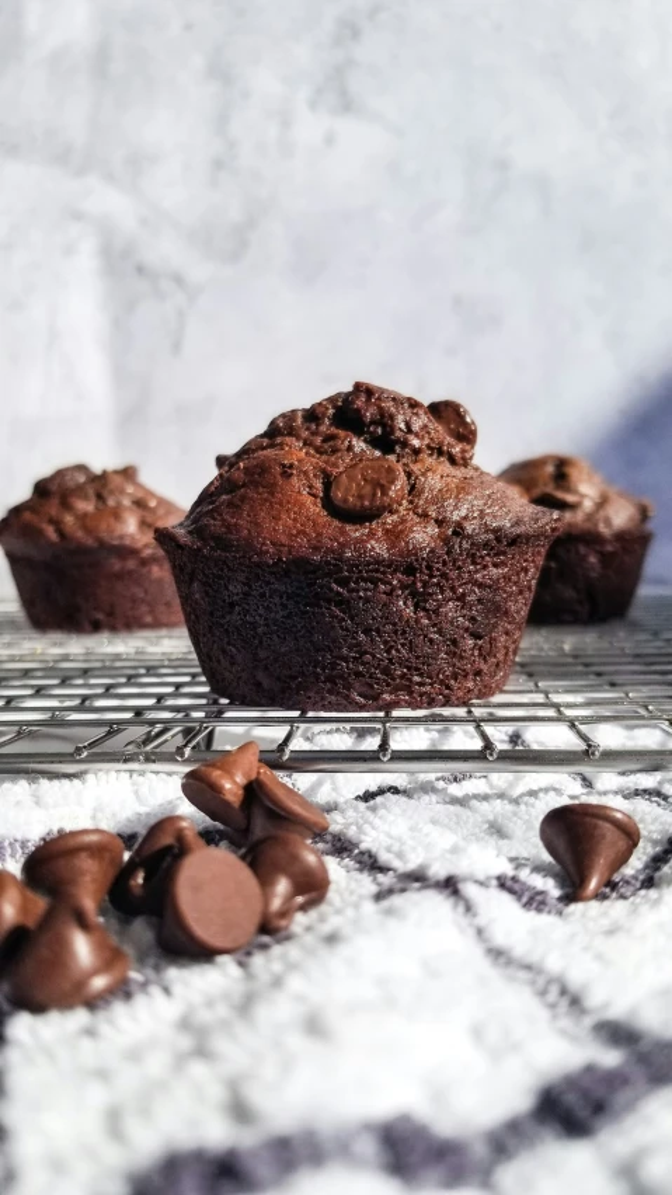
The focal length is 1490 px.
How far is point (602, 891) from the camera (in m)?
0.202
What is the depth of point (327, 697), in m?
0.275
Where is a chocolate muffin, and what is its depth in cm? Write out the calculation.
Position in the image: (357, 561)
Edge pixels: (177, 584), (553, 530)
Size in the image = √((553 − 177)² + (584 − 530)²) = 380 px
Physical size ≈ 7.0 cm
Depth = focal length × physical size ÷ size in the image = 1490 × 7.0 ÷ 380 = 27.4 cm
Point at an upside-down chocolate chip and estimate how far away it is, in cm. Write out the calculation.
Position in the image: (209, 905)
Edge pixels: (185, 954), (233, 854)
Size in the image = √((233 − 185)² + (954 − 854)²) = 111 px
Physical size ≈ 1.4 cm
Depth = focal length × physical size ÷ size in the image = 1490 × 1.4 ÷ 111 = 18.8 cm
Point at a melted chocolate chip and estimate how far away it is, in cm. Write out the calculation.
Position in the image: (369, 488)
Edge pixels: (331, 502), (404, 476)
Size in the image = √((404 − 331)² + (502 − 476)²) = 77 px
Physical size ≈ 1.4 cm
Depth = focal length × physical size ÷ size in the image = 1490 × 1.4 ÷ 77 = 27.1 cm
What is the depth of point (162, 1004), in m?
0.178
